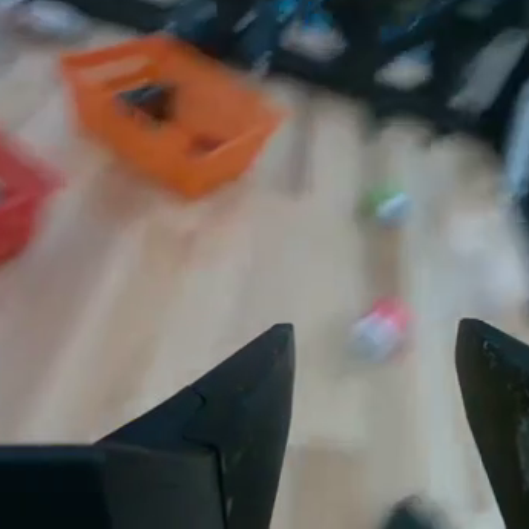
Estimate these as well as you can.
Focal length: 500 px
Relative to the claw's center line in the wrist camera, how far up or down is the orange bin at column 212, row 105 (centimeters)? Reply in plain English.
=> Relative to where the jaws point in the wrist view, the orange bin at column 212, row 105 is 3.2 cm up.
remaining end effector advance to the orange bin at column 212, row 105 (centimeters)? Reply in plain English.
=> In the gripper's forward direction, the gap from the tips to the orange bin at column 212, row 105 measures 37.1 cm.
Please say if the orange bin at column 212, row 105 is on the left or right of the tool. Reply in plain English.
=> To line up with the orange bin at column 212, row 105, the gripper must shift left.
